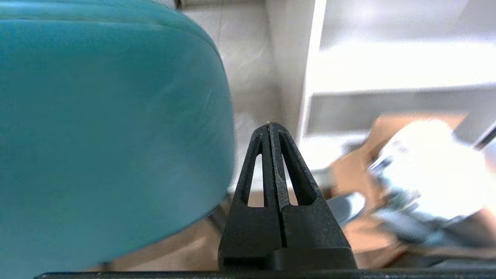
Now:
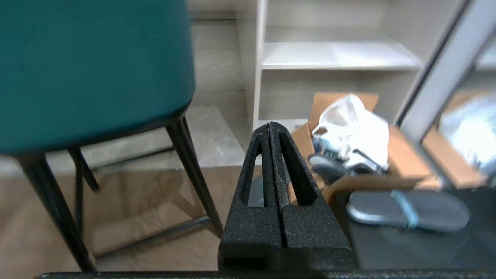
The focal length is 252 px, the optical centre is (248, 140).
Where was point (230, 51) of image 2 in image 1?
[261, 39]
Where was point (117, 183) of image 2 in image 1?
hidden
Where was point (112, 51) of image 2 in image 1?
[111, 207]
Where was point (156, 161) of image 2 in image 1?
hidden
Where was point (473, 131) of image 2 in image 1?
out of view
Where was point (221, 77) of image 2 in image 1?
[252, 74]
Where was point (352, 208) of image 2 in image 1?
out of view
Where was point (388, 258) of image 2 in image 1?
out of view
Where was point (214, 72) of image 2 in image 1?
[244, 68]
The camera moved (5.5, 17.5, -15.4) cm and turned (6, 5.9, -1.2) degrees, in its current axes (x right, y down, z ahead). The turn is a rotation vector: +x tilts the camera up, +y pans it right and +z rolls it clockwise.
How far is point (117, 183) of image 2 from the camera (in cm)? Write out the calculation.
Same point in image 1: hidden, so can't triangulate
Depth: about 100.3 cm
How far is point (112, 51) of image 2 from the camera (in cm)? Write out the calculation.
Same point in image 1: (111, 207)
Lens distortion: small
With the camera's turn undone = (111, 207) rotated by (-6, -5.9, 1.2) degrees = (68, 238)
Parallax in y = 238 - 51 = 187 px
Pixels from centre = 238 - 140 = 98 px
Depth = (focal length * move down - pixels from centre * move ahead) / parallax = (252 * 17.5 - 98 * (-15.4)) / 187 = (4410 - (-1509.2)) / 187 = 5919.2 / 187 = 31.7 cm
